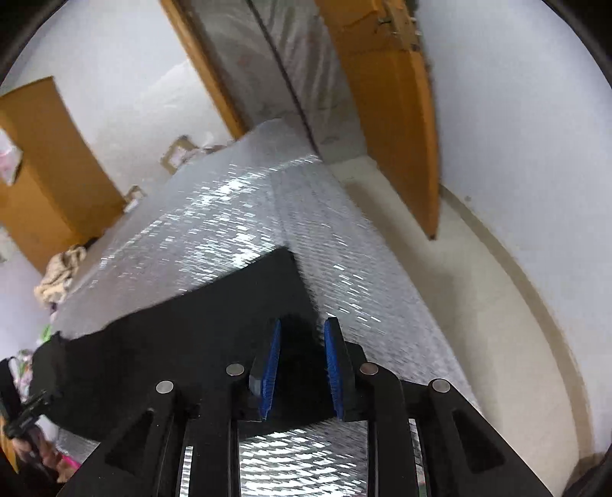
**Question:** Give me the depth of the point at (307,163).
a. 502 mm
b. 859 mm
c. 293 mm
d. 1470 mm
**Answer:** c

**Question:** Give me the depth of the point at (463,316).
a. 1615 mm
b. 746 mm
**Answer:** b

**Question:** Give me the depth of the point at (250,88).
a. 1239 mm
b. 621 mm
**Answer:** a

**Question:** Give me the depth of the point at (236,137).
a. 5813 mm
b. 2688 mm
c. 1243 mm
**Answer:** c

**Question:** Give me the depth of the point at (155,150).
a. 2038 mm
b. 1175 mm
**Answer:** b

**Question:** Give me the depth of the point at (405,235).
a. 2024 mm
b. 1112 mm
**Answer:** b

